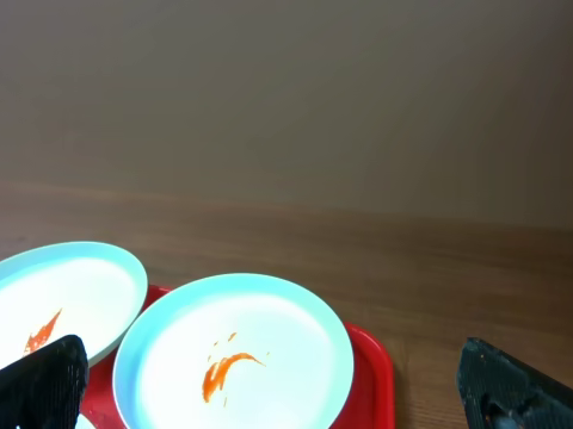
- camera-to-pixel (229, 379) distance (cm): 29.7
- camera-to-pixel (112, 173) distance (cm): 65.2
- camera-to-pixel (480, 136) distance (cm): 55.9
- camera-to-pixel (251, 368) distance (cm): 30.6
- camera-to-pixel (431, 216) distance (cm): 61.7
